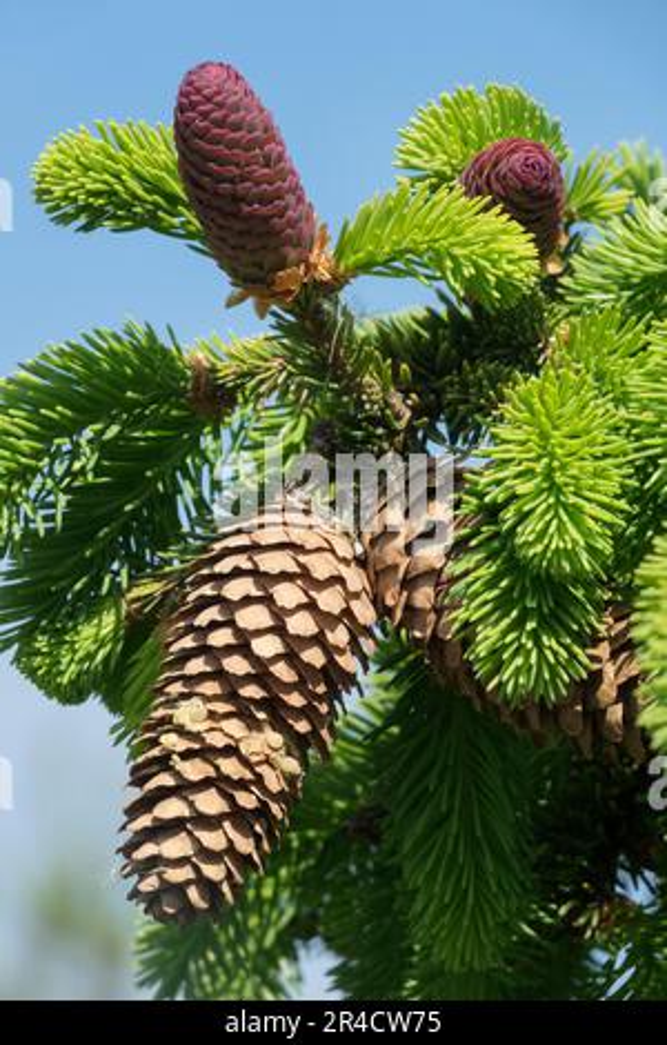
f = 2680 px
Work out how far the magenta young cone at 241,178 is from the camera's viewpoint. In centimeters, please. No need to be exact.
62 cm
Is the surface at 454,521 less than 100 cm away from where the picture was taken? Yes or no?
yes
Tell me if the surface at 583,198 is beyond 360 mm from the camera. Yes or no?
yes
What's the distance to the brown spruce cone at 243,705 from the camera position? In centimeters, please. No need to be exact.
61 cm
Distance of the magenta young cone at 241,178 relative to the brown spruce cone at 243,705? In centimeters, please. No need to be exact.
12 cm
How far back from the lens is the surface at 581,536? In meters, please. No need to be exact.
0.58 m
